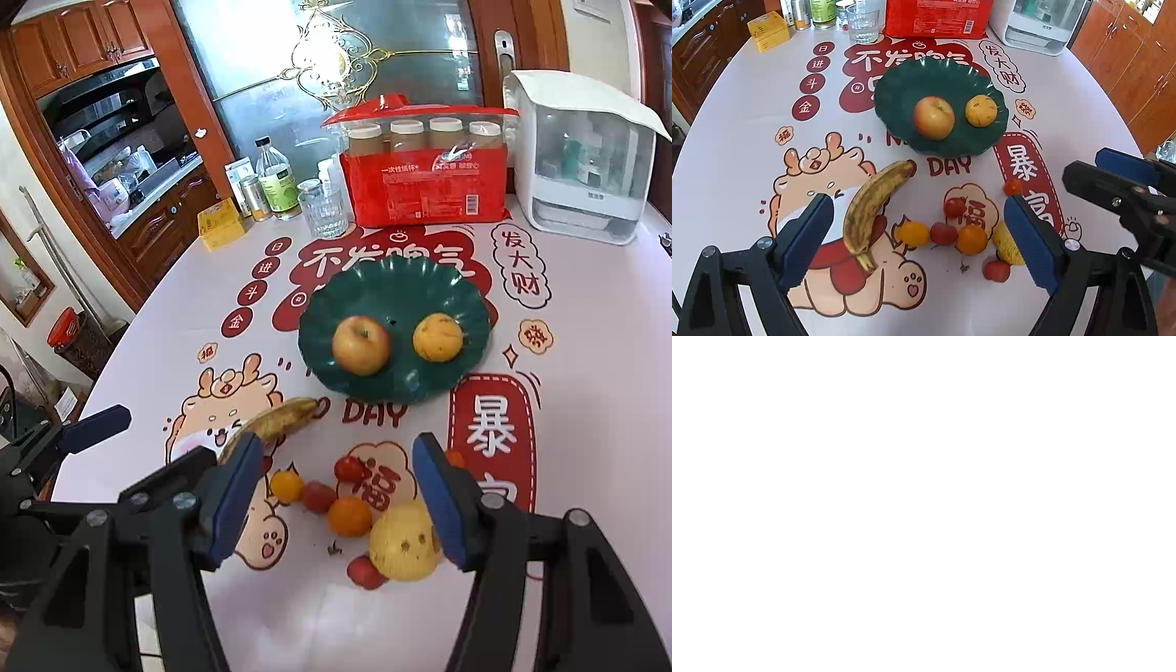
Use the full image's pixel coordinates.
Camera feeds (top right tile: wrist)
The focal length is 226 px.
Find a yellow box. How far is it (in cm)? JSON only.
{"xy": [769, 31], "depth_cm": 45.6}
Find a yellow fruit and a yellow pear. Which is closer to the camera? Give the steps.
Yellow fruit: pixel (981, 111), depth ~ 34.8 cm
Yellow pear: pixel (1006, 244), depth ~ 22.1 cm
Comparison: 22.1 < 34.8
Answer: yellow pear
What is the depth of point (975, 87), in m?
0.430
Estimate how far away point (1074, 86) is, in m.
0.524
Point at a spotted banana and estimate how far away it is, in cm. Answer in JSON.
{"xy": [870, 209], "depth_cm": 25.4}
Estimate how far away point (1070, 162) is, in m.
0.364
